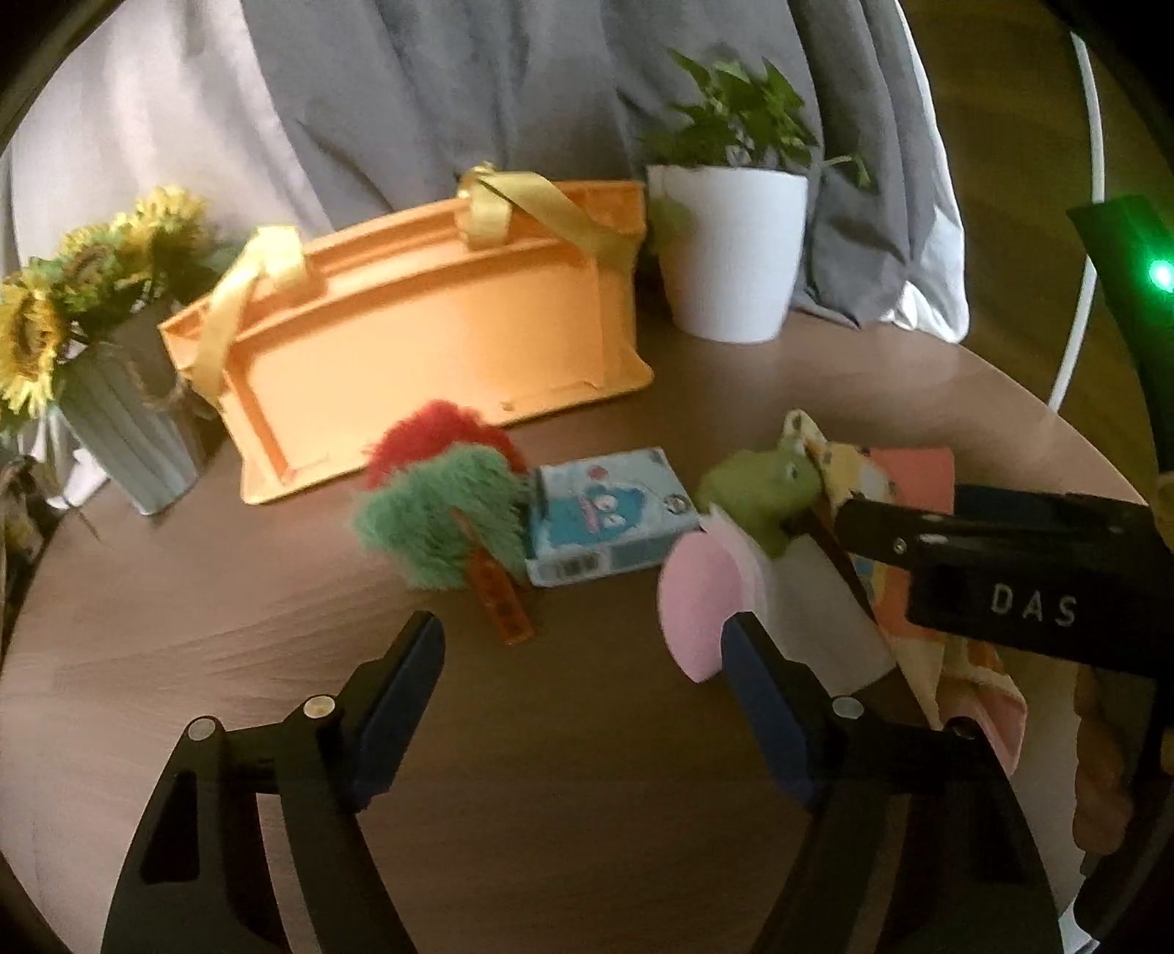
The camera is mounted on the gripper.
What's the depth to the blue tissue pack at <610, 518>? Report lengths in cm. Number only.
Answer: 18.1
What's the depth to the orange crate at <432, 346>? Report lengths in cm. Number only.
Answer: 23.7
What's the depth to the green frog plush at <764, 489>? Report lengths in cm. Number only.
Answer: 17.2
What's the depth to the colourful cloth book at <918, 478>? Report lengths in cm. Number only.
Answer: 14.5
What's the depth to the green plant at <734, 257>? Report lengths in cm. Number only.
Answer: 30.5
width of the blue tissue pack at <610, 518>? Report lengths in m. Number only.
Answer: 0.067
